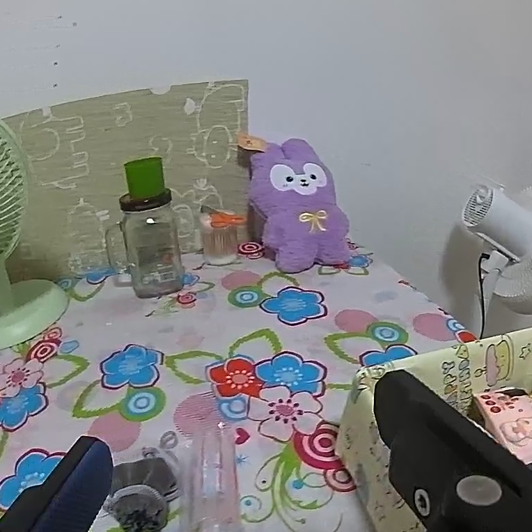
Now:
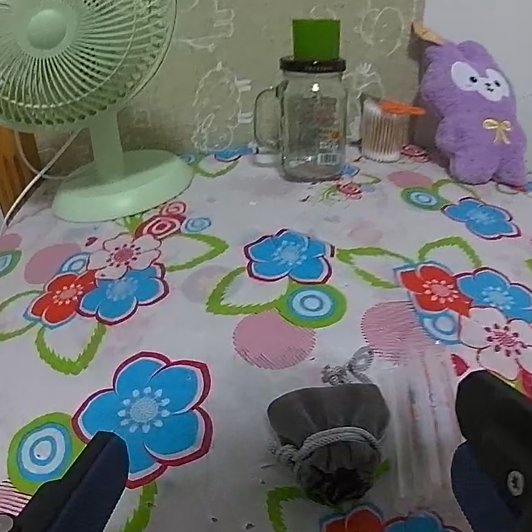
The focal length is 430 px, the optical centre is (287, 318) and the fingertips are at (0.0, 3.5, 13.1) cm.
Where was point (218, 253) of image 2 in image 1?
[82, 370]
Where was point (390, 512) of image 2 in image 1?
out of view
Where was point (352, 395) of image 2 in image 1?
[143, 466]
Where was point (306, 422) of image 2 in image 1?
[118, 485]
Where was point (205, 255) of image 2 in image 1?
[73, 372]
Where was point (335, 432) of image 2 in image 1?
[129, 489]
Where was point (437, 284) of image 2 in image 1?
[238, 374]
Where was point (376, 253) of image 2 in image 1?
[195, 355]
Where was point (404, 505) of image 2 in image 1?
out of view
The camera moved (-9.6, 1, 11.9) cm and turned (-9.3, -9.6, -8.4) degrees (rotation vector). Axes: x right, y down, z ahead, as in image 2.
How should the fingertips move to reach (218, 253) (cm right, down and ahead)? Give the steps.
Match in image 1: (82, 370)
Lens distortion: too large to triangulate
Estimated depth ≈ 35.7 cm
Right of the camera = (x - centre x) * depth / focal length = (218 - 287) * 35.7 / 430 = -5.7 cm
Down from the camera = (y - centre y) * depth / focal length = (253 - 318) * 35.7 / 430 = -5.4 cm
From the fingertips = (right, down, depth) - fingertips = (-5.7, -5.4, 35.7) - (0.0, 3.5, 13.1) = (-5.7, -8.9, 22.6) cm
Between the fingers? no
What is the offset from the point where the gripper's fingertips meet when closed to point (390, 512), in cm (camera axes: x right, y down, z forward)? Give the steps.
Match in image 1: out of view, so can't triangulate
Estimated depth ≈ 18.8 cm
Right of the camera ≈ 5.0 cm
Down from the camera ≈ 9.4 cm
From the fingertips = (right, down, depth) - fingertips = (5.0, 9.4, 18.8) - (0.0, 3.5, 13.1) = (5.0, 5.9, 5.7) cm
Between the fingers? no
